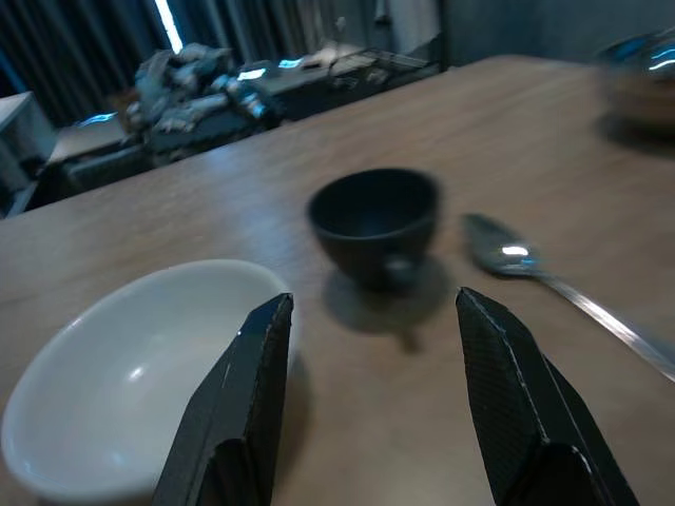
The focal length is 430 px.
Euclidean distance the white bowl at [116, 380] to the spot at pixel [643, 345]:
0.302 metres
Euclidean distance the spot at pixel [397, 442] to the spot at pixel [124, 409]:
0.157 metres
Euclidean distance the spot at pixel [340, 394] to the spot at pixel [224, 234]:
0.237 metres
